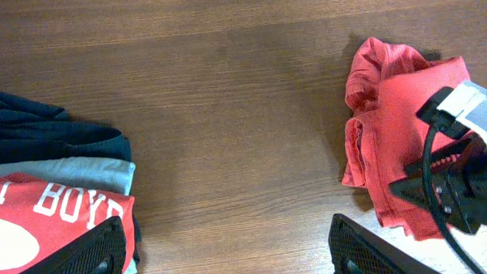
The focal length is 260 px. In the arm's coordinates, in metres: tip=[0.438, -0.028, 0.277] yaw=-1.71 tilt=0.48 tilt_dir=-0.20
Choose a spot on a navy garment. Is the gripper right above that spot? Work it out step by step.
Navy garment: at (23, 131)
Where the gripper would land: (221, 164)
Error right in the image ≈ -0.264 m
Error up in the image ≈ 0.044 m
Image right, in the arm's axes = (cos(yaw), sin(yaw)) = (cos(-1.71), sin(-1.71)) = (-0.139, -0.990)
Image up, in the arm's axes = (-sin(yaw), cos(yaw)) = (0.990, -0.139)
Move = error right × image right + error up × image up = -0.264 × (-0.139, -0.990) + 0.044 × (0.990, -0.139) = (0.080, 0.255) m
New position = tip + move = (0.438, -0.028) + (0.080, 0.255) = (0.518, 0.227) m
Distance to move = √(0.080² + 0.255²) = 0.267 m
Lined up (within 0.02 m)? 0.267 ≥ 0.02, so no
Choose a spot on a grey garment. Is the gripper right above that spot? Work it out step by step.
Grey garment: at (87, 172)
Where the gripper would land: (221, 164)
Error right in the image ≈ -0.156 m
Error up in the image ≈ -0.005 m
Image right, in the arm's axes = (cos(yaw), sin(yaw)) = (cos(-1.71), sin(-1.71)) = (-0.139, -0.990)
Image up, in the arm's axes = (-sin(yaw), cos(yaw)) = (0.990, -0.139)
Move = error right × image right + error up × image up = -0.156 × (-0.139, -0.990) + (-0.005) × (0.990, -0.139) = (0.017, 0.155) m
New position = tip + move = (0.438, -0.028) + (0.017, 0.155) = (0.455, 0.127) m
Distance to move = √(0.017² + 0.155²) = 0.156 m
Lined up (within 0.02 m)? 0.156 ≥ 0.02, so no
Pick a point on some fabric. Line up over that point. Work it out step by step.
Fabric: at (387, 120)
Where the gripper would land: (221, 164)
Error right in the image ≈ 0.211 m
Error up in the image ≈ 0.063 m
Image right, in the arm's axes = (cos(yaw), sin(yaw)) = (cos(-1.71), sin(-1.71)) = (-0.139, -0.990)
Image up, in the arm's axes = (-sin(yaw), cos(yaw)) = (0.990, -0.139)
Move = error right × image right + error up × image up = 0.211 × (-0.139, -0.990) + 0.063 × (0.990, -0.139) = (0.033, -0.218) m
New position = tip + move = (0.438, -0.028) + (0.033, -0.218) = (0.471, -0.246) m
Distance to move = √(0.033² + (-0.218)²) = 0.220 m
Already lined up (within 0.02 m)? 0.220 ≥ 0.02, so no
